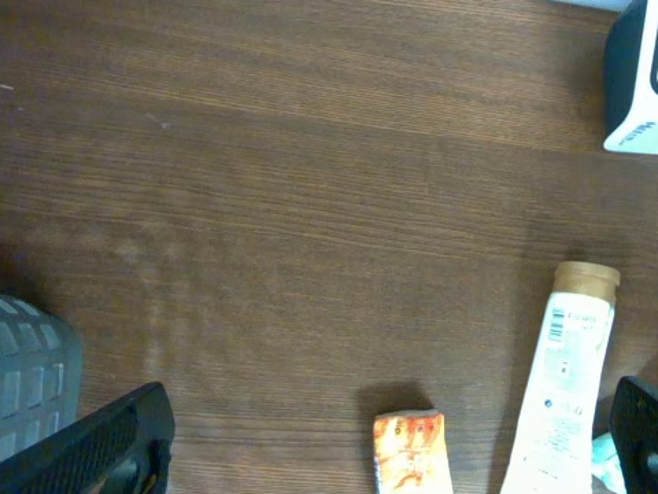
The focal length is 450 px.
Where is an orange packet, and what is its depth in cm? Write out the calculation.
Pixel: (413, 472)
Opposite edges: (374, 454), (445, 451)
Size in pixels = sqrt((445 - 374)^2 + (454 - 451)^2) = 71 px
True size ≈ 5.3 cm
Depth = focal length * true size / size in pixels = 450 * 5.3 / 71 = 33.6 cm
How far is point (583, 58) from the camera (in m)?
0.417
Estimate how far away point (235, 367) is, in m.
0.349
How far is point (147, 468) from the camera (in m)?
0.087
